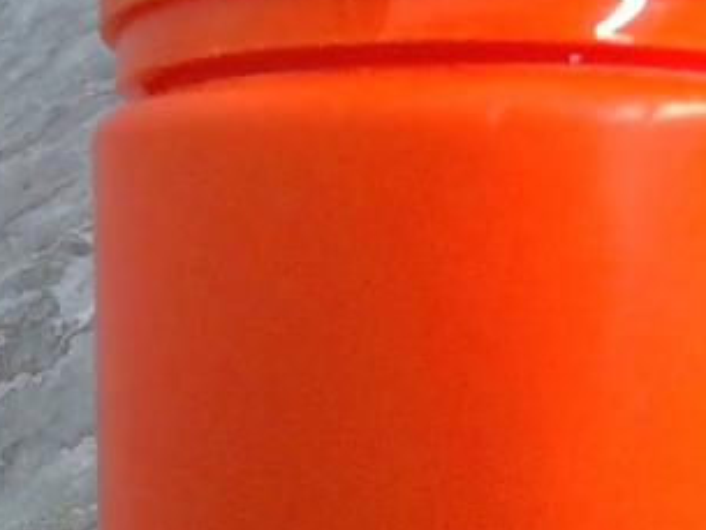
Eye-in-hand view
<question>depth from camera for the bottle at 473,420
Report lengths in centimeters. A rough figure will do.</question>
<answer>The camera is 5cm from the bottle at 473,420.</answer>
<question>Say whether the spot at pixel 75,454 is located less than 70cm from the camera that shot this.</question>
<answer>yes</answer>
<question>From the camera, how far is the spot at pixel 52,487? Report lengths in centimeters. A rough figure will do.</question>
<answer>Depth: 38cm.</answer>
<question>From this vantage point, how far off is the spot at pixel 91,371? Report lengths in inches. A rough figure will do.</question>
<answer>The spot at pixel 91,371 sits about 16in away.</answer>
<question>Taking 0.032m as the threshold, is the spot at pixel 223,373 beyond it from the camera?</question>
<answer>yes</answer>
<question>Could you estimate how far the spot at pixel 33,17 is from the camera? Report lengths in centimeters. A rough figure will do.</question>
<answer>Roughly 63cm.</answer>
